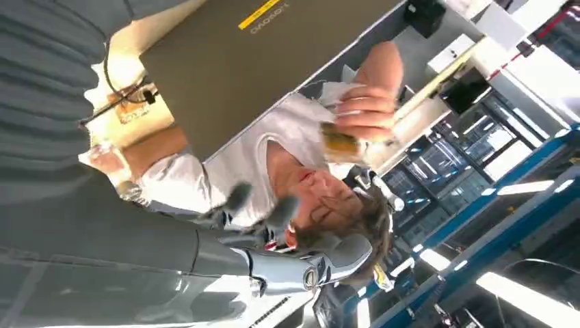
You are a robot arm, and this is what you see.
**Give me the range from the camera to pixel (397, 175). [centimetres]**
I'd say 507.8 cm.

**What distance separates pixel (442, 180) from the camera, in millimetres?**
Its depth is about 4795 mm.

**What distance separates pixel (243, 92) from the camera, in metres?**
Maybe 0.354 m.

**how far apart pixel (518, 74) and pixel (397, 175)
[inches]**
My estimate is 89.6 in.

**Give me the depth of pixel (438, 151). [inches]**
192.3 in.

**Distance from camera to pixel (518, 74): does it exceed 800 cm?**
No

